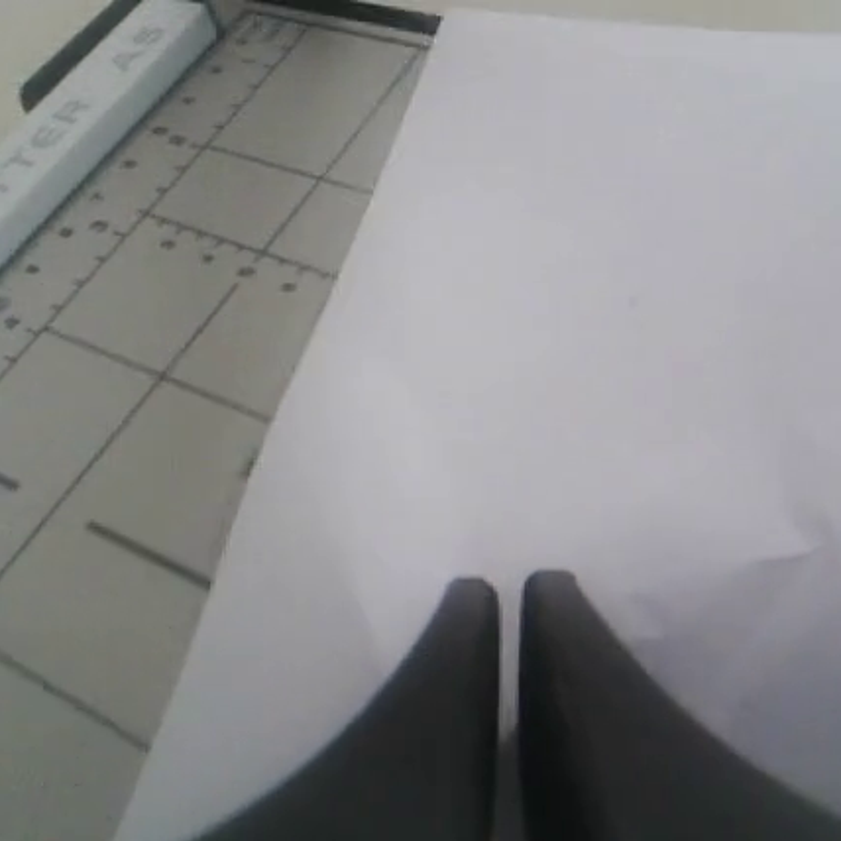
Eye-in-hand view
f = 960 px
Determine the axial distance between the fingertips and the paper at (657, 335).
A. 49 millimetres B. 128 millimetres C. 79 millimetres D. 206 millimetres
A
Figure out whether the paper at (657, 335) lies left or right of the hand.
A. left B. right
B
